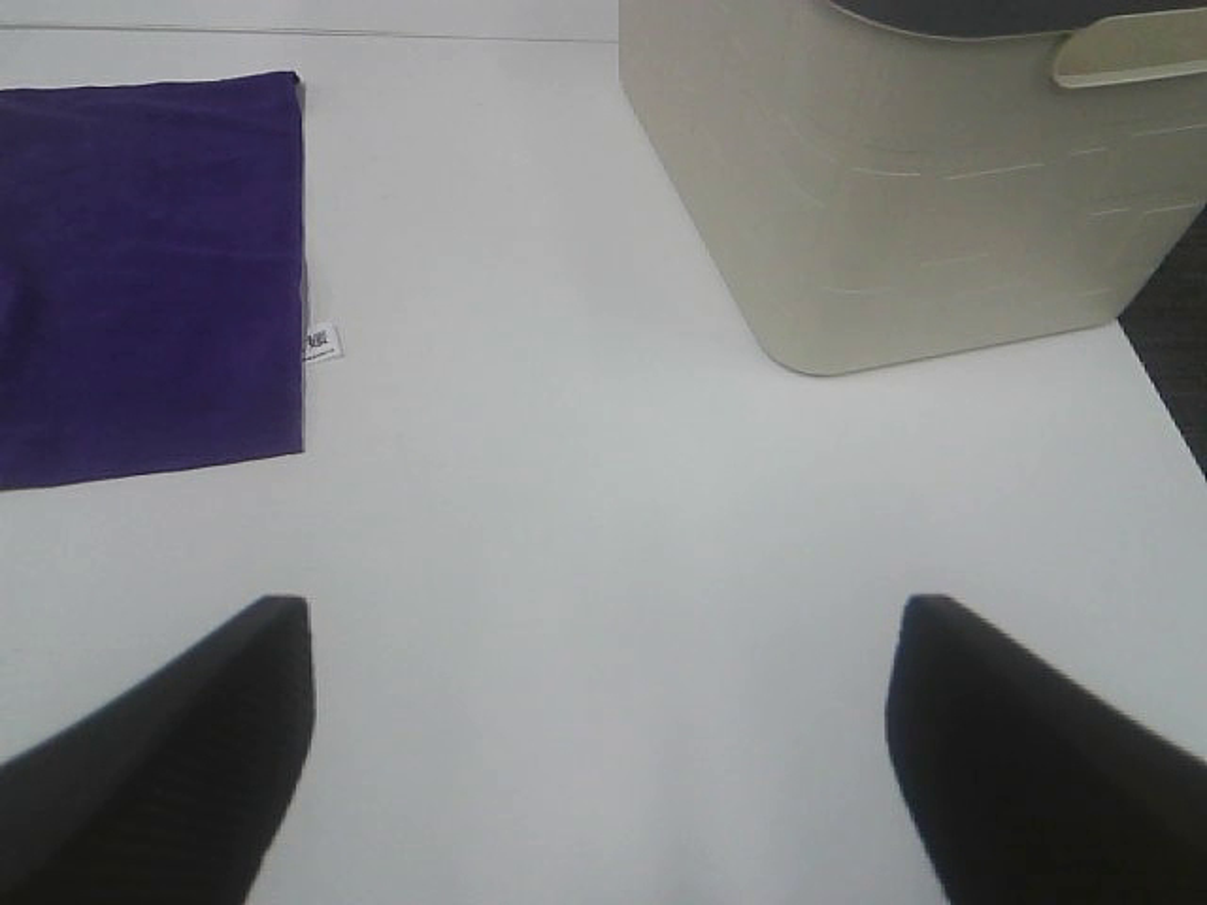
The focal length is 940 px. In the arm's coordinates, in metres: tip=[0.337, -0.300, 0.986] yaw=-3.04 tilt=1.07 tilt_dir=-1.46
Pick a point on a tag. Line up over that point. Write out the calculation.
Tag: pixel (325, 340)
Where the gripper would land: below the picture
Error right in the picture ≈ -0.134 m
Error up in the picture ≈ 0.285 m
Picture right, in the arm's axes = (cos(yaw), sin(yaw)) = (cos(-3.04), sin(-3.04)) = (-0.995, -0.101)
Picture up, in the arm's axes = (-sin(yaw), cos(yaw)) = (0.101, -0.995)
Move = error right · picture right + error up · picture up = -0.134 · (-0.995, -0.101) + 0.285 · (0.101, -0.995) = (0.162, -0.270) m
Goal = tip + move = (0.337, -0.300) + (0.162, -0.270) = (0.499, -0.570) m
Distance to move = √(0.162² + (-0.270)²) = 0.315 m
Lined up to begin with (within 0.02 m)? 0.315 ≥ 0.02, so no
